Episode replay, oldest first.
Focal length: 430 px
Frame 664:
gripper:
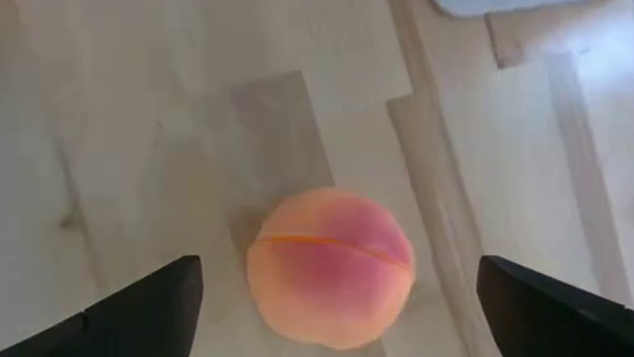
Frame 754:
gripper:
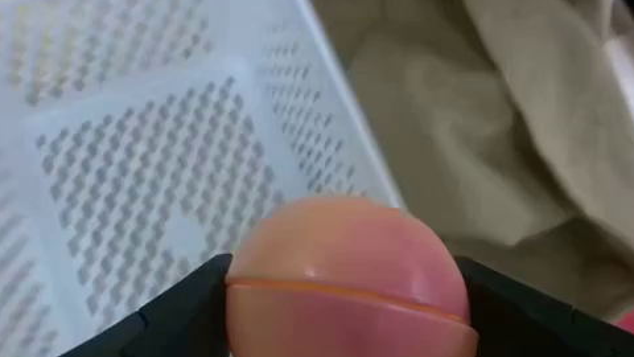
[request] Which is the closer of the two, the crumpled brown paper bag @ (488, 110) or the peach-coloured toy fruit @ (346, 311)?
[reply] the peach-coloured toy fruit
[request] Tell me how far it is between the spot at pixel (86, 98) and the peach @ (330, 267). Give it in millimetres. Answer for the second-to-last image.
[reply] 97 millimeters
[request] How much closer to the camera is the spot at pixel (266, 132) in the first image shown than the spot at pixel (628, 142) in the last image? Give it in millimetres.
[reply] 45 millimeters
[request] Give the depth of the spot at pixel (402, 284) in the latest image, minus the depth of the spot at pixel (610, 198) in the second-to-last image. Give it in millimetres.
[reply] -129 millimeters
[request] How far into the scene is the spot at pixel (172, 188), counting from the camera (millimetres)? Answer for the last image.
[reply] 212 millimeters
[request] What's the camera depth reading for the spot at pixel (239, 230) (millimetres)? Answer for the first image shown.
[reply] 154 millimeters
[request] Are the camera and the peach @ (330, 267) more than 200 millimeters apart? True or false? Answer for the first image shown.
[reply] false
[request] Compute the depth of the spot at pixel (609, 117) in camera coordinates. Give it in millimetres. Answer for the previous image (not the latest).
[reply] 207 millimeters
